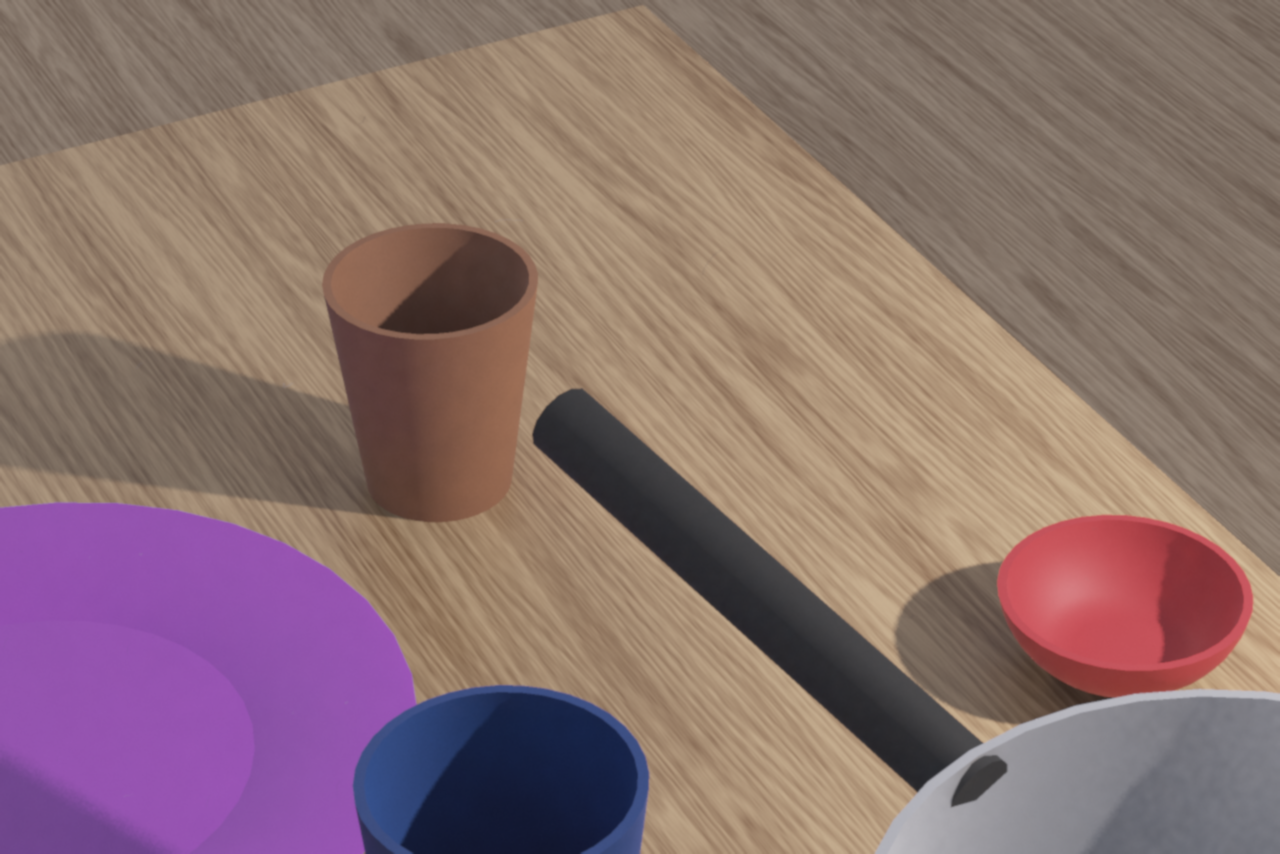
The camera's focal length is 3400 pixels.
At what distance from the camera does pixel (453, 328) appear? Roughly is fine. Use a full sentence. Pixel (453, 328) sits 118 centimetres from the camera.
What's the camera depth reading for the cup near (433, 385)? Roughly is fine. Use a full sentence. The cup near (433, 385) appears at a camera distance of 112 centimetres.
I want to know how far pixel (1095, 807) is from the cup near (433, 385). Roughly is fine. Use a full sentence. The distance separating pixel (1095, 807) and the cup near (433, 385) is roughly 30 centimetres.
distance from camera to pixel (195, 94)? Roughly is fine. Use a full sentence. The estimated depth of pixel (195, 94) from the camera is 276 centimetres.
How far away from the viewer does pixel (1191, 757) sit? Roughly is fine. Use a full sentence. The photo places pixel (1191, 757) at a depth of 92 centimetres.
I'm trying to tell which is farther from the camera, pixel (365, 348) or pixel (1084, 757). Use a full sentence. Comparing how far pixel (365, 348) and pixel (1084, 757) are from the camera, the farther is pixel (365, 348).
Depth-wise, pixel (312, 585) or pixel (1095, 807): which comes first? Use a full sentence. Comparing pixel (312, 585) and pixel (1095, 807), the smaller distance from the camera belongs to pixel (1095, 807).
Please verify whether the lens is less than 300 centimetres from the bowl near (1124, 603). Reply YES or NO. YES
